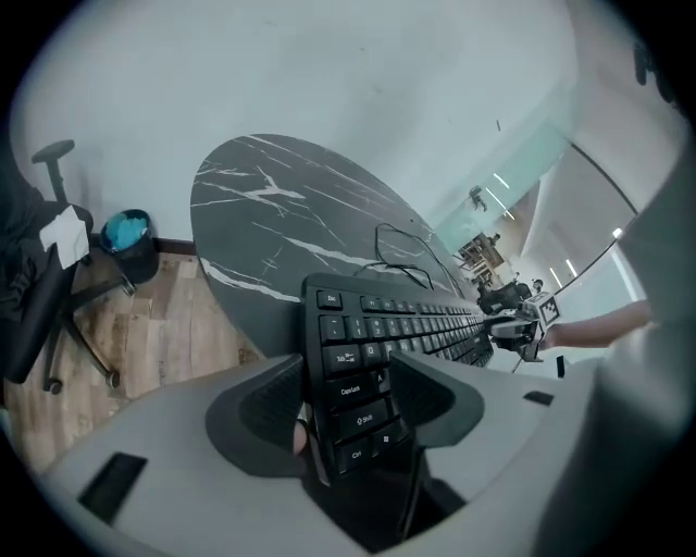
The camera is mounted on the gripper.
* **the keys @ x=402, y=327 observed depth:** 119mm
* **sensor-to-spot at pixel x=241, y=260 distance:** 123mm
* **the spot at pixel x=454, y=369 depth from viewpoint:** 58mm
